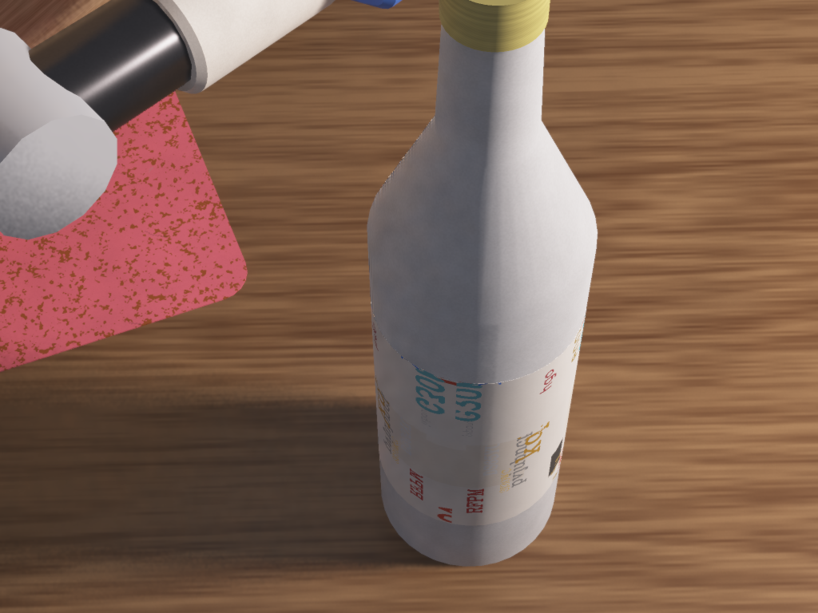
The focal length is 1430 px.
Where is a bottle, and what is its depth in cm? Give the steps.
Location: (478, 297)
Opposite edges: (370, 286), (590, 278)
Apparent span = √((590 − 370)² + (286 − 278)²) = 220 px
Actual span ≈ 7.3 cm
Depth = focal length × actual span / apparent span = 1430 × 7.3 / 220 = 47.5 cm
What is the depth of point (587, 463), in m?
0.633
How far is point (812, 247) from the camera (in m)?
0.698
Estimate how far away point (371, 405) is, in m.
0.651
